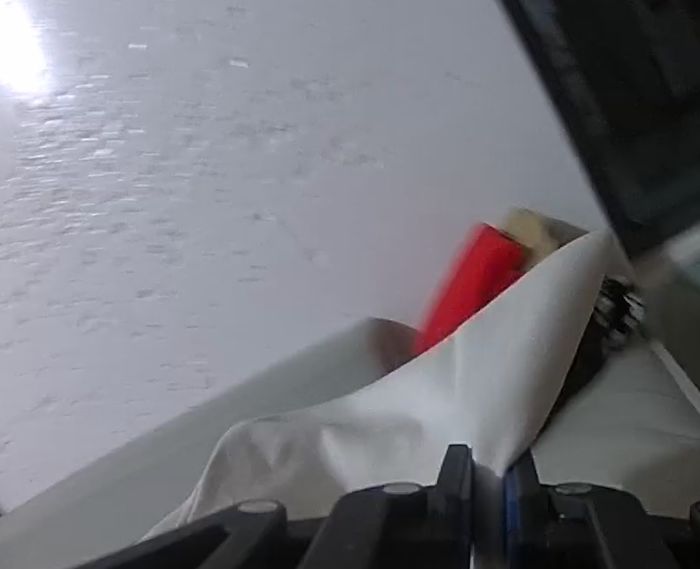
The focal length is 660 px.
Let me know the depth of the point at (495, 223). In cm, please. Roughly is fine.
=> 91 cm
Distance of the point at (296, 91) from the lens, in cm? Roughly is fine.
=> 90 cm
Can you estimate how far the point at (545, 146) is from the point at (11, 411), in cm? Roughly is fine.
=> 97 cm
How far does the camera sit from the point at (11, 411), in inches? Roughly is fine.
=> 41 in
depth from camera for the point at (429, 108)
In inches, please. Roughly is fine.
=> 35 in
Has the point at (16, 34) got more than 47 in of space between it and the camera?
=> no
